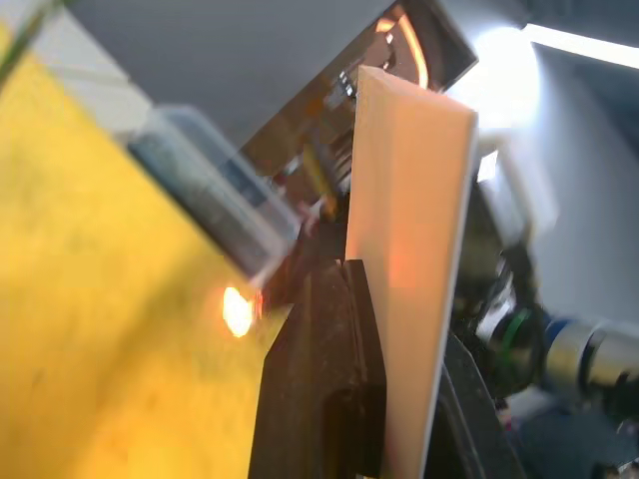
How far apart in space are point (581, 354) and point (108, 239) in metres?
0.348

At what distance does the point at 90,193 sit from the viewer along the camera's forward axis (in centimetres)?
27.9

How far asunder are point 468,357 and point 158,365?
8.06 inches

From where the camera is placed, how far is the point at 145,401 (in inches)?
7.99

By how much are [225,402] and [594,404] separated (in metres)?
0.262

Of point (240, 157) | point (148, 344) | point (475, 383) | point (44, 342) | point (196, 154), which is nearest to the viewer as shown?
point (475, 383)

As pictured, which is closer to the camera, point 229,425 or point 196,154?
point 229,425

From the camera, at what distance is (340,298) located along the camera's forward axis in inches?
2.77

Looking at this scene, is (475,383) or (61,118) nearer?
(475,383)

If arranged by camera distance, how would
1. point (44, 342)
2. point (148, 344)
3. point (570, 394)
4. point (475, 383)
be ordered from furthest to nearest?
1. point (570, 394)
2. point (148, 344)
3. point (44, 342)
4. point (475, 383)

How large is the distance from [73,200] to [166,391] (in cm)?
14.2

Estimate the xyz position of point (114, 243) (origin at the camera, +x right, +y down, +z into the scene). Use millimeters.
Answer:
(-137, 3, 264)

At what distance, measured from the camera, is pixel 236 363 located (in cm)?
28.2

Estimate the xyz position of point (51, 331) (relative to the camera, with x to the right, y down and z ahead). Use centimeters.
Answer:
(-12.8, 4.5, 18.8)

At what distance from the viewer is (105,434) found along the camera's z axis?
0.577 ft

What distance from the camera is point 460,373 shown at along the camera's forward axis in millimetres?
63

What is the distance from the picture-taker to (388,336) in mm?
61

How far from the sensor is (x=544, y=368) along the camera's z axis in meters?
0.304

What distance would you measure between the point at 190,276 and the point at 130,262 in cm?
5.3

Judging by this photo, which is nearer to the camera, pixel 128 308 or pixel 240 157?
pixel 128 308

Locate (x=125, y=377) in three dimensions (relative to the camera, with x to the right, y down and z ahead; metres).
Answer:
(-0.100, 0.072, 0.203)

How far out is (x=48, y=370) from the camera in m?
0.175

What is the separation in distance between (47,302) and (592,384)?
0.353 m
